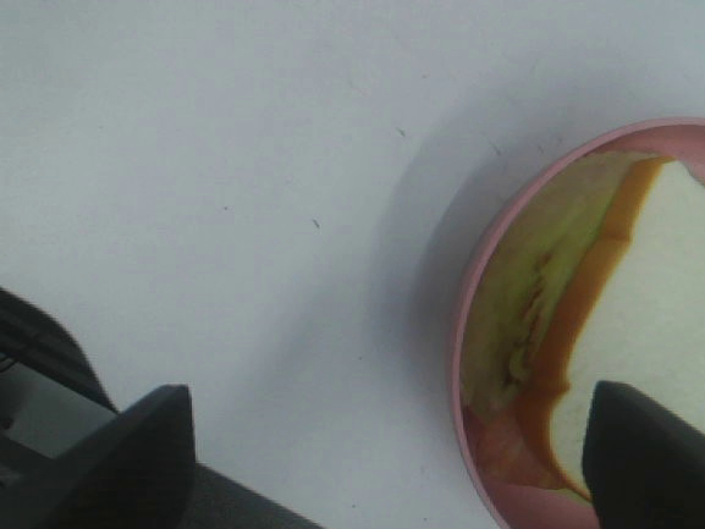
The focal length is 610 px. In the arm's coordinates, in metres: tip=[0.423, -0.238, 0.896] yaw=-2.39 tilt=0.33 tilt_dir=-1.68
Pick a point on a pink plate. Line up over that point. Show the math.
Pink plate: at (557, 528)
Where the gripper would land: (296, 291)
Offset right in the image ≈ 0.116 m
Offset up in the image ≈ -0.112 m
Image right, in the arm's axes = (cos(yaw), sin(yaw)) = (cos(-2.39), sin(-2.39)) = (-0.731, -0.683)
Image up, in the arm's axes = (-sin(yaw), cos(yaw)) = (0.683, -0.731)
Move = offset right × image right + offset up × image up = 0.116 × (-0.731, -0.683) + (-0.112) × (0.683, -0.731) = (-0.161, 0.003) m
New position = tip + move = (0.423, -0.238) + (-0.161, 0.003) = (0.262, -0.235) m
Distance to move = √((-0.161)² + 0.003²) = 0.161 m
Lined up already (within 0.02 m)? 0.161 ≥ 0.02, so no
